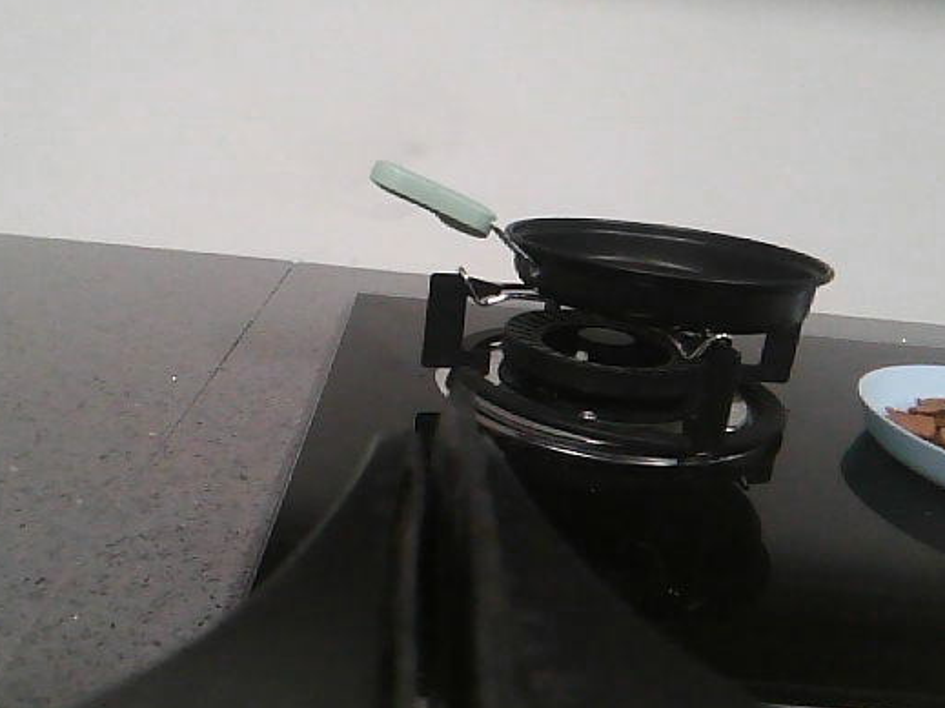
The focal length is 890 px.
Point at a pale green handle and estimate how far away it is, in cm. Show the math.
Location: (459, 212)
Edges: (373, 168), (492, 227)
Span in the image = √((492 - 373)² + (227 - 168)²) = 133 px
True span ≈ 6.4 cm
Distance = focal length × true span / span in the image = 890 × 6.4 / 133 = 42.8 cm
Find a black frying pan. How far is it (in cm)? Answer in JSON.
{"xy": [734, 299], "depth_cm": 39.9}
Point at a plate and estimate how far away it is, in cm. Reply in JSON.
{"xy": [887, 388], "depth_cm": 52.2}
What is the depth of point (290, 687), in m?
0.061
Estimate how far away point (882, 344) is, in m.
0.657
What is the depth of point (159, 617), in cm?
28.0
